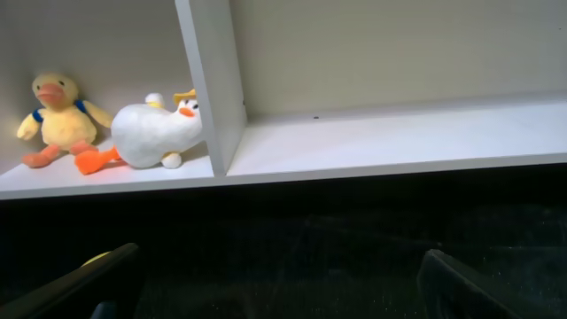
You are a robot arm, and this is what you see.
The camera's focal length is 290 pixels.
1. Which way should the wrist shift in the image, left or right, to go from hovering above the yellow plush duck at (58, 115) to hovering above the white plush duck at (155, 133)?
[A] right
[B] left
[A] right
2. If this image were projected onto a see-through screen, is the yellow plush duck at (58, 115) on the right or left for viewers behind the screen?
[A] left
[B] right
[B] right
3. Which side of the image has the white plush duck at (155, 133) in it, left or right?
[A] left
[B] right
[A] left
